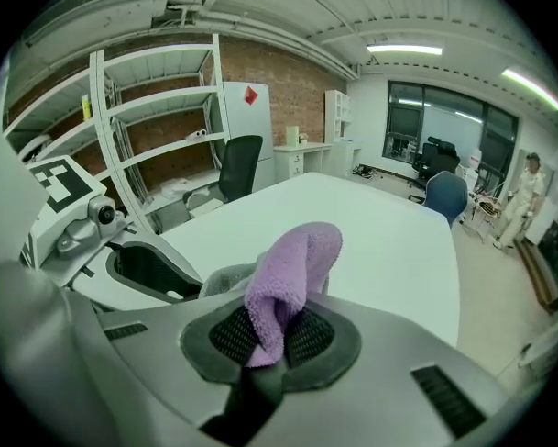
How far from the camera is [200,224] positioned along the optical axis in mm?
362

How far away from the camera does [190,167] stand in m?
1.560

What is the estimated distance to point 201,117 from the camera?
135.2 cm

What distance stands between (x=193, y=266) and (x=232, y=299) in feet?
0.758

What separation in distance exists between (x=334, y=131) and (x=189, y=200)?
3.349m

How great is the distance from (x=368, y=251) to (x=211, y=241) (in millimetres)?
353

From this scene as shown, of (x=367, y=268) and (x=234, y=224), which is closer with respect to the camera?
(x=367, y=268)

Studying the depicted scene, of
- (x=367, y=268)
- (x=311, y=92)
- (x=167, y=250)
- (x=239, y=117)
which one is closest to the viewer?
(x=167, y=250)

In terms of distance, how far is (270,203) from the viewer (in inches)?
17.05

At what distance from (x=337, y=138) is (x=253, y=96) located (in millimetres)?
2607

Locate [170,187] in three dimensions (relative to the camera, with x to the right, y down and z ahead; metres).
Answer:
(-1.015, -0.330, 1.071)

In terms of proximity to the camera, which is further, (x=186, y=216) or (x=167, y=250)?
(x=186, y=216)

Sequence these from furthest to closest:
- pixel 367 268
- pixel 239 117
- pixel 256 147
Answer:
pixel 239 117 → pixel 256 147 → pixel 367 268

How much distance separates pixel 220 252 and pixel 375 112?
15.835 feet

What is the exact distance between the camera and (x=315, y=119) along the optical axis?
103.91 inches

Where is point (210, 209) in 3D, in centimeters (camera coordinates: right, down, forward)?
(-54.9, -10.8, 103.0)

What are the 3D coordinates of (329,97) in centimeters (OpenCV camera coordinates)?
(116.8, -283.2, 236.4)

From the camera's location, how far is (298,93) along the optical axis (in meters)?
2.055

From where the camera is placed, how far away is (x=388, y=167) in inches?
127.39

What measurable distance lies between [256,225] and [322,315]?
0.958 feet

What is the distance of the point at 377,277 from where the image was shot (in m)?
0.213

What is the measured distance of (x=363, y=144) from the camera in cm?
335.2

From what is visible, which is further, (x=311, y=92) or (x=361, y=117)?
(x=361, y=117)
